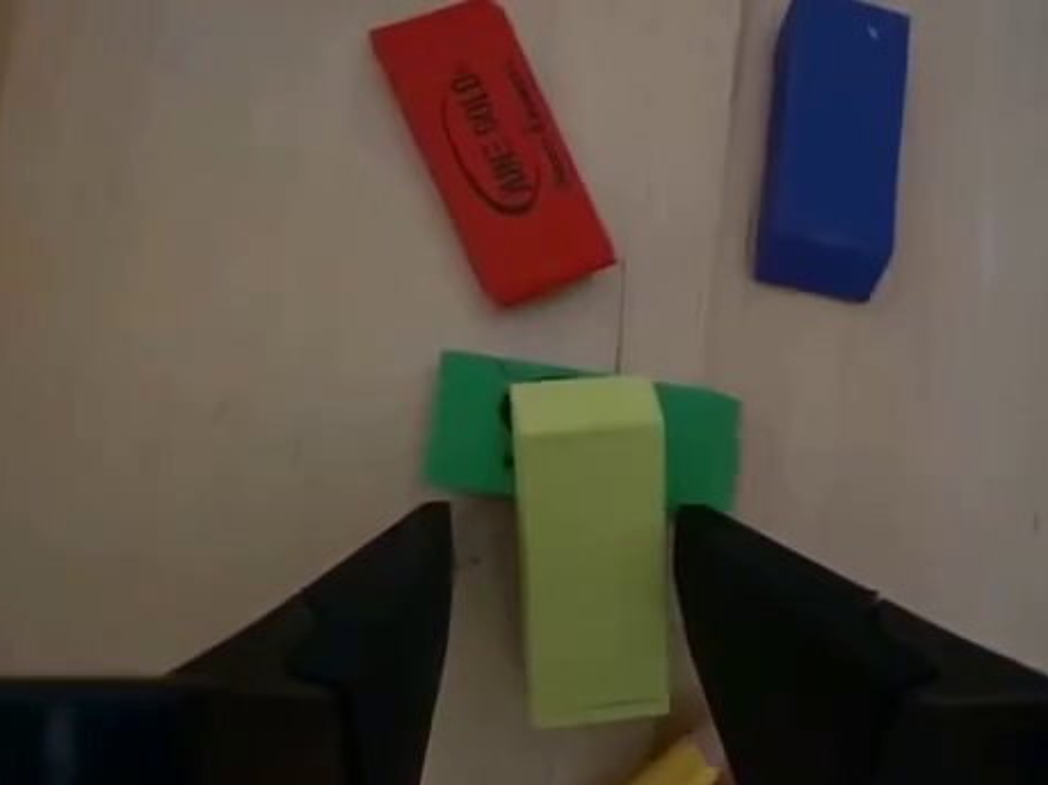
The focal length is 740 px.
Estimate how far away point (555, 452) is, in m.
0.097
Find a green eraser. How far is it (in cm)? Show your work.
Pixel: (587, 421)
Endpoints: (584, 378), (605, 720)
Span in the image = √((605 − 584)² + (720 − 378)²) = 343 px
True span ≈ 4.7 cm
Distance = focal length × true span ÷ span in the image = 740 × 4.7 ÷ 343 = 10.1 cm
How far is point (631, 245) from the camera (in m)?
0.116
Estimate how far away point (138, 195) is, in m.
0.105
